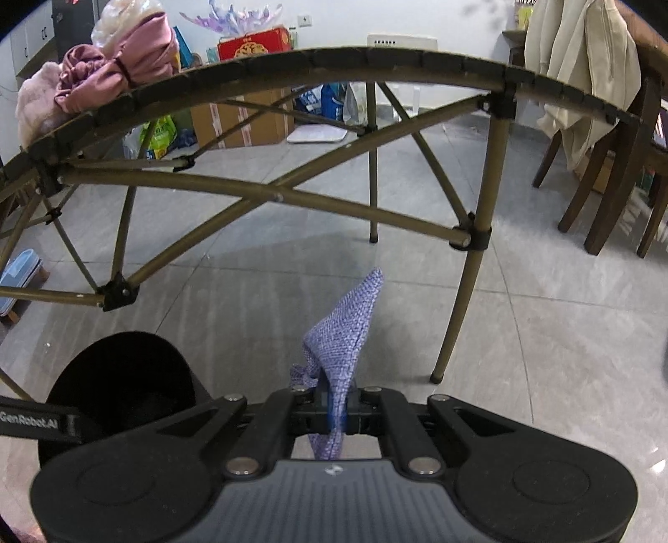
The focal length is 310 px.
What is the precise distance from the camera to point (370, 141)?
229 mm

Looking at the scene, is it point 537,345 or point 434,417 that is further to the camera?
point 537,345

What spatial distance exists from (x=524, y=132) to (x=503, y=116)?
6.778ft

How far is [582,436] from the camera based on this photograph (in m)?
0.412

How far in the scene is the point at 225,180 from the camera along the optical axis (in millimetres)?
219

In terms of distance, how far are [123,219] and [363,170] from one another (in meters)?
1.020

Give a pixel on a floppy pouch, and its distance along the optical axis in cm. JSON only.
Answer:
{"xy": [342, 334], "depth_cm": 11.8}

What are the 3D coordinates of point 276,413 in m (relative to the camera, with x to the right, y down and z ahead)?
(-0.017, 0.031, 0.081)

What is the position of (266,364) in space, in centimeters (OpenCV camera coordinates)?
(-13.3, 12.1, 57.7)

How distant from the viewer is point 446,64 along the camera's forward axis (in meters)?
0.133

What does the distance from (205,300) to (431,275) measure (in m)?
0.551

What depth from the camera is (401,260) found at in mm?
766

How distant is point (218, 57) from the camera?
1345mm

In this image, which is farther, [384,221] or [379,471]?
[384,221]

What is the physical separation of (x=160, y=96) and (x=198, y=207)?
1.050m

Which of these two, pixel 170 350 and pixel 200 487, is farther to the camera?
pixel 170 350

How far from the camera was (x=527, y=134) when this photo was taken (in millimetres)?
1608

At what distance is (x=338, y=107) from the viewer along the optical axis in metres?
1.597
